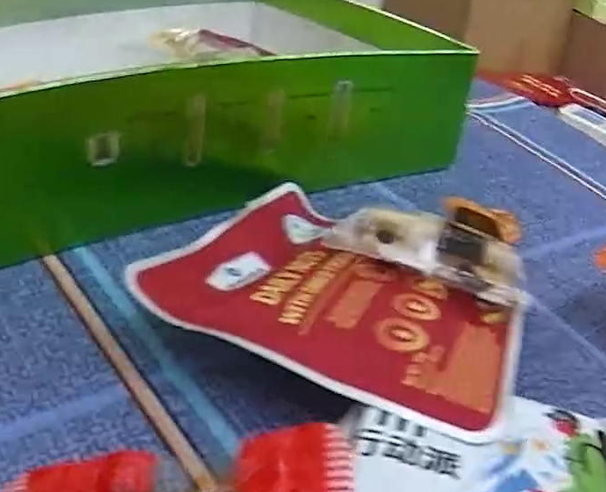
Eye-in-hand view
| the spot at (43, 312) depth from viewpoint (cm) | 22.0 |
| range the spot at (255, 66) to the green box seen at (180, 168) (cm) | 5.1 |
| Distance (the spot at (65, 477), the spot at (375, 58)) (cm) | 23.0 |
